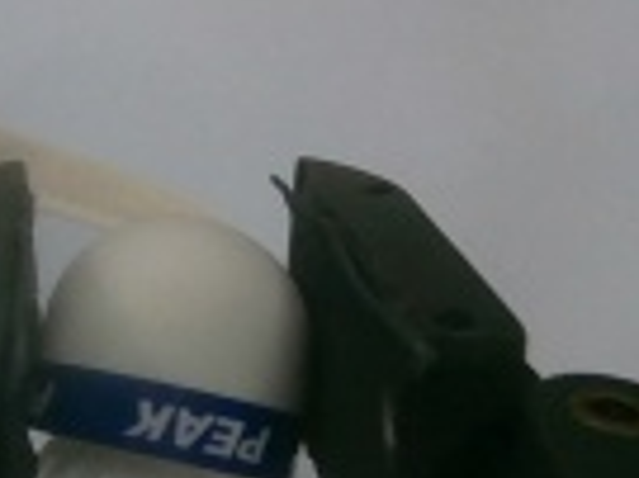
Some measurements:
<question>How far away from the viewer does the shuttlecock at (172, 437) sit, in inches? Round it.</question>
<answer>Seen from the camera, the shuttlecock at (172, 437) lies at a depth of 4 in.</answer>
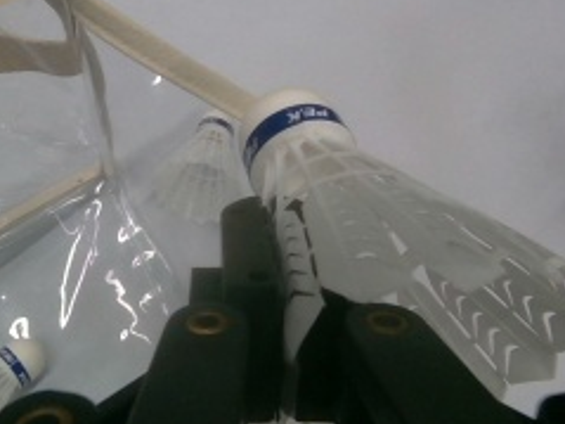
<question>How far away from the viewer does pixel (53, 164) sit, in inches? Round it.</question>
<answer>Seen from the camera, pixel (53, 164) lies at a depth of 13 in.</answer>
